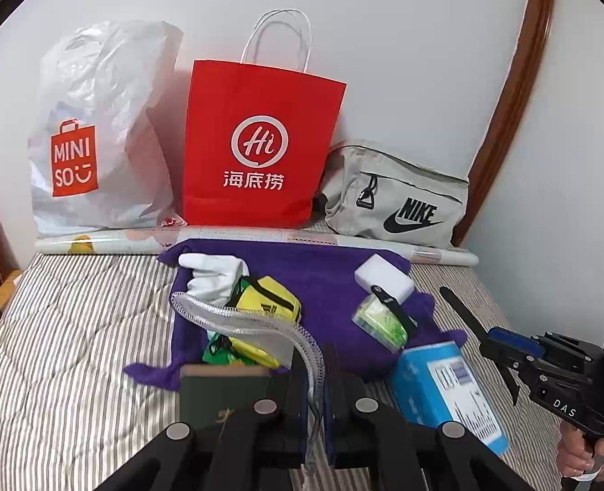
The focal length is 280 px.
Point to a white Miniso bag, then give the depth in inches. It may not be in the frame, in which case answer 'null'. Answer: [99, 136], 10.6 inches
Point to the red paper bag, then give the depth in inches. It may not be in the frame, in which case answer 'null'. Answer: [258, 146], 16.0 inches
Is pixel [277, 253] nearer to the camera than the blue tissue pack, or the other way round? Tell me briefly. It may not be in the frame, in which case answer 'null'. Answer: The blue tissue pack, by the look of it.
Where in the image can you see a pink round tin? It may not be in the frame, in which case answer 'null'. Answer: null
